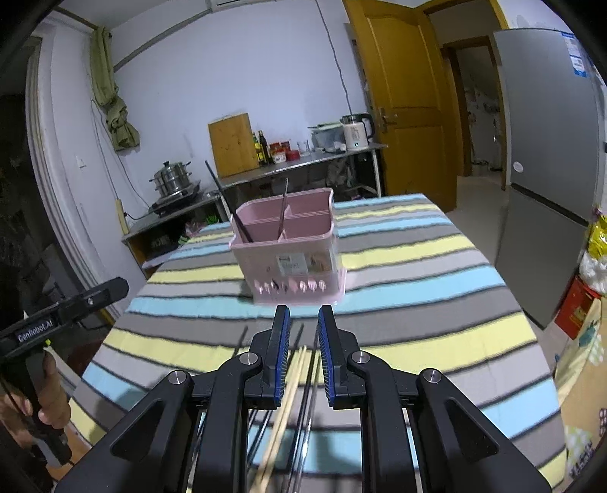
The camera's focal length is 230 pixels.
Q: Determine whether point (265, 300) or point (378, 330) is closer to the camera.
A: Point (378, 330)
Q: Can you tell me which is farther away, point (164, 100) or point (308, 391)?
A: Point (164, 100)
Q: How far does point (364, 124) lie from the point of view of this shot? Use metres.
A: 1.28 m
Q: From the camera, how far is point (264, 56)? Use metres.
A: 1.27 m
Q: Estimate, in the real 3D scene, the distance from point (265, 300) to point (264, 56). Use metres.
A: 1.83 m
Q: So how far away from us is point (164, 243) in this picture? Use metres.
A: 1.42 m
Q: How far apart, point to point, are point (308, 391) and point (164, 100)? Use metres.
A: 1.97 m
